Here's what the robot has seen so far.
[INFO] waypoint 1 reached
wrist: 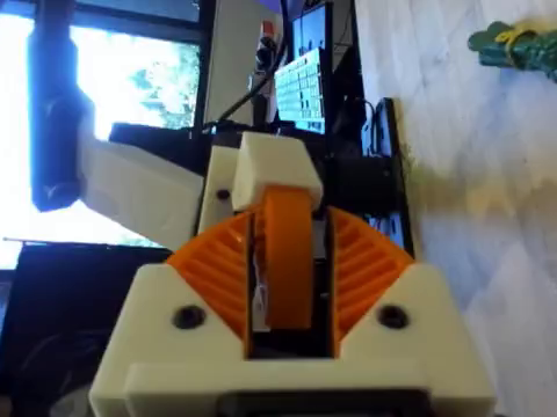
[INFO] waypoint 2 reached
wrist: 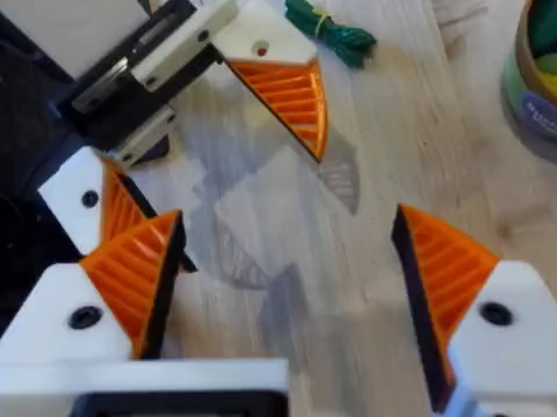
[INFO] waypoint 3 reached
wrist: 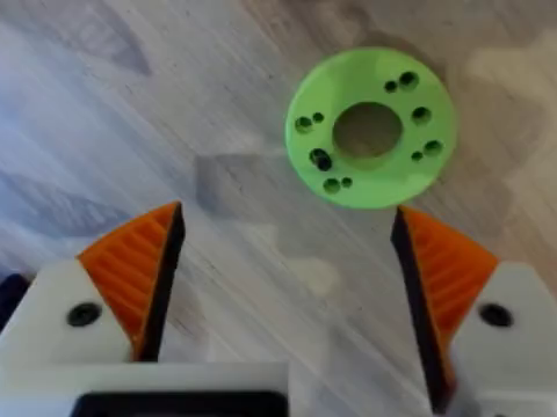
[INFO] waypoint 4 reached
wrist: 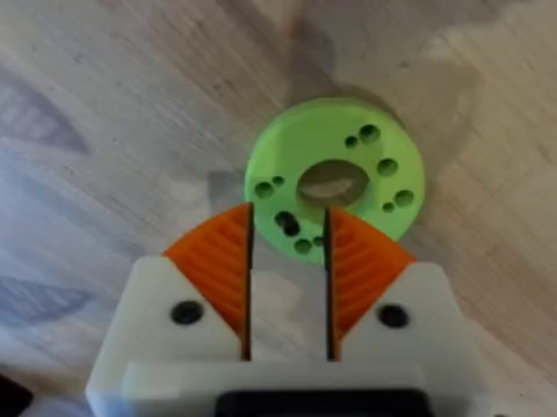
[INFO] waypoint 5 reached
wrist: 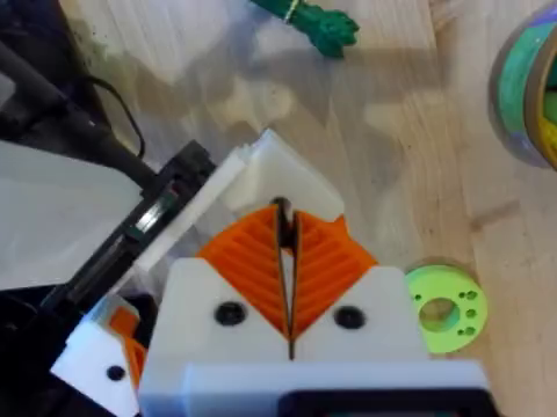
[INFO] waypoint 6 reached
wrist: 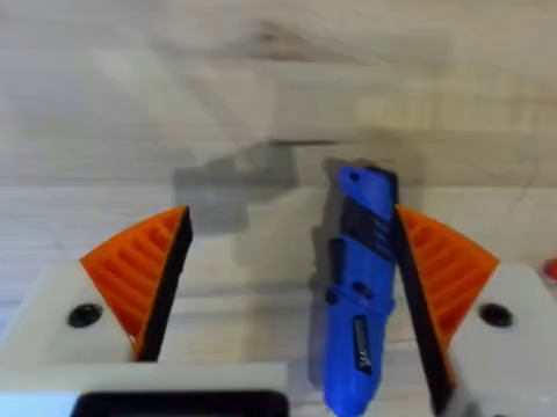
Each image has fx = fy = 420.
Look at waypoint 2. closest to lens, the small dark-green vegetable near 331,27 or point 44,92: The small dark-green vegetable near 331,27
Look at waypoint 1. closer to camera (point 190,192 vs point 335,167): Point 190,192
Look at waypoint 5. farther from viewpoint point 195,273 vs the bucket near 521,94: The bucket near 521,94
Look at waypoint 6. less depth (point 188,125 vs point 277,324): Point 188,125
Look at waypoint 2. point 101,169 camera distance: 10 inches
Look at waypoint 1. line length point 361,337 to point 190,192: 7 inches
